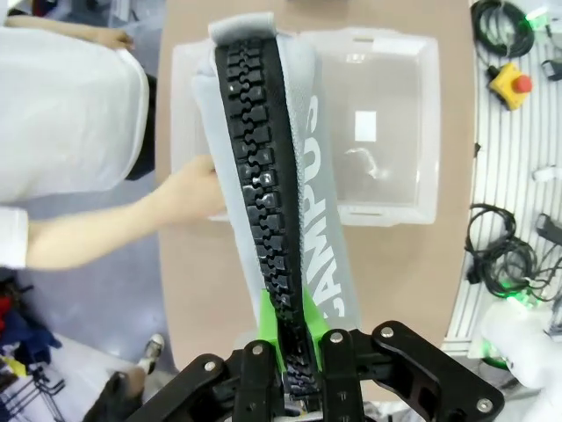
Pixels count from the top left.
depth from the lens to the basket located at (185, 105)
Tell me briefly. 52.1 centimetres or so.
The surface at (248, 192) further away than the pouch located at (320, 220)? No.
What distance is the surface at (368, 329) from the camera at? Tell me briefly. 58.2 centimetres from the camera.
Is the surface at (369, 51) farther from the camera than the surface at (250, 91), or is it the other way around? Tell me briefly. That would be the surface at (369, 51).
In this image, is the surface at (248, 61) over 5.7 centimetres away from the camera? Yes.
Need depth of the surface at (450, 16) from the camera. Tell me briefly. The camera is 43.9 centimetres from the surface at (450, 16).
